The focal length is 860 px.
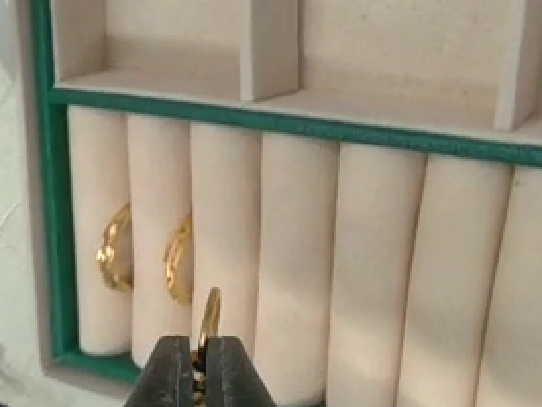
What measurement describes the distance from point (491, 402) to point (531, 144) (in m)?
0.051

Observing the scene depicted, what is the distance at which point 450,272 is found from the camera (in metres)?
0.162

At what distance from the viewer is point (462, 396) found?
0.168m

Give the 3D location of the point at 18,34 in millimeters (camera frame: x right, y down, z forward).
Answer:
(-54, -36, 181)

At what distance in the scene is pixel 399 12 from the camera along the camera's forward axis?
0.552 ft

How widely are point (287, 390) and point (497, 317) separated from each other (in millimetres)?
49

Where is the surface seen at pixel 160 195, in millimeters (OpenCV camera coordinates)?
(-25, -2, 187)

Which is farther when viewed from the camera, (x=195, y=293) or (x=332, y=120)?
(x=195, y=293)

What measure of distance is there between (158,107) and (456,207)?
0.063 meters

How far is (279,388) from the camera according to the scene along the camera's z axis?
0.186 m

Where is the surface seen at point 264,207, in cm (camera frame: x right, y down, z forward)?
(-0.2, 0.1, 17.7)

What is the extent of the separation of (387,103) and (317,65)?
0.061 feet

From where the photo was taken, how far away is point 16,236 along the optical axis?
28.5 cm

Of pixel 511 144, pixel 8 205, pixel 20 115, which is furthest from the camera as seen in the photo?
pixel 8 205

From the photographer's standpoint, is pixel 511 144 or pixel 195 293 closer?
pixel 511 144

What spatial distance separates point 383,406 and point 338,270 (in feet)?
0.100

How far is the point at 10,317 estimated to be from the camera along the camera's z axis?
297mm

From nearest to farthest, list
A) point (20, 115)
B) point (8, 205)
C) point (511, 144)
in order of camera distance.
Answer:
point (511, 144) < point (20, 115) < point (8, 205)

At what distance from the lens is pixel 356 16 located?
172mm

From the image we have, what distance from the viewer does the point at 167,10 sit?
7.46 inches

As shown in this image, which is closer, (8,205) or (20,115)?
(20,115)

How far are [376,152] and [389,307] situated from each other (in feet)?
0.104

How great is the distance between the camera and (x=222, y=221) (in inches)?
7.15
